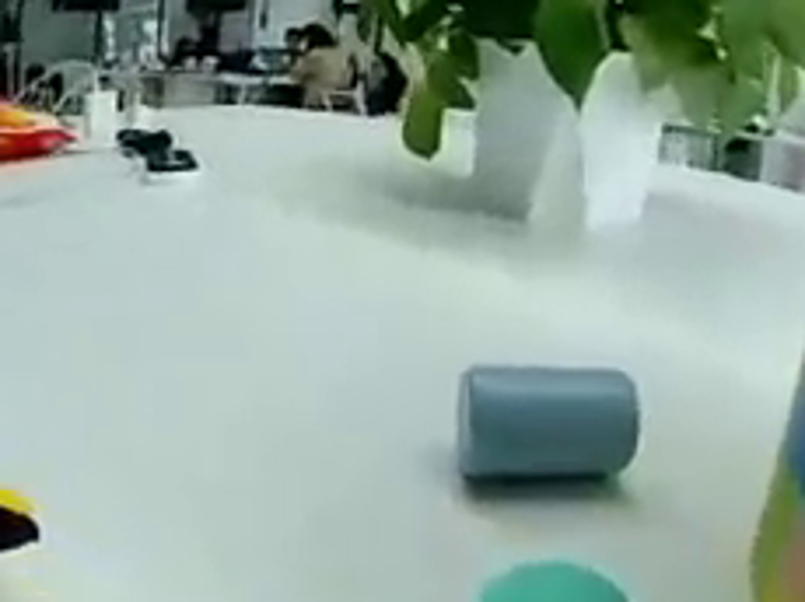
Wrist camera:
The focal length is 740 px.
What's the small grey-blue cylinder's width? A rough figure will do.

about 3 cm

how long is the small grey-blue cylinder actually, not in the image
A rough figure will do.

about 5 cm

